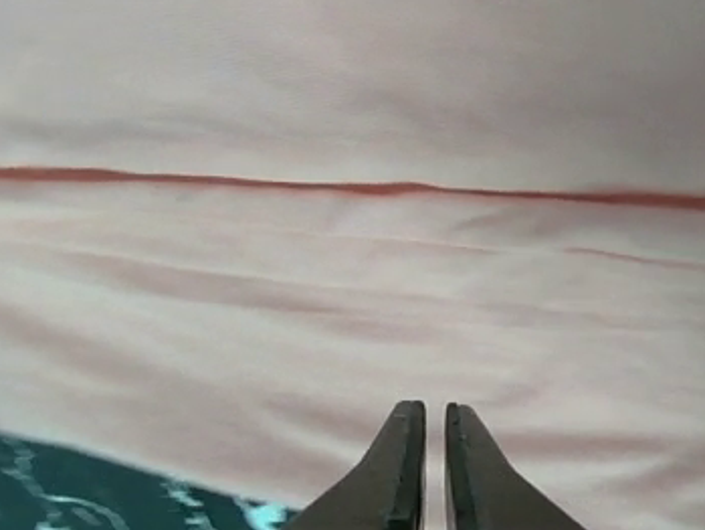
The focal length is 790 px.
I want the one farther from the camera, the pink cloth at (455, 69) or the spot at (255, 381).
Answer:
the spot at (255, 381)
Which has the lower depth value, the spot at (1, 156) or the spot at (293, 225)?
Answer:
the spot at (293, 225)
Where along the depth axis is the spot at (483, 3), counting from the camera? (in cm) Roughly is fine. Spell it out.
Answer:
seventeen centimetres
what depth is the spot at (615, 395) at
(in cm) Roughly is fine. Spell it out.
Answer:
nineteen centimetres
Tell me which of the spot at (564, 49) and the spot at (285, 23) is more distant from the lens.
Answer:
the spot at (285, 23)
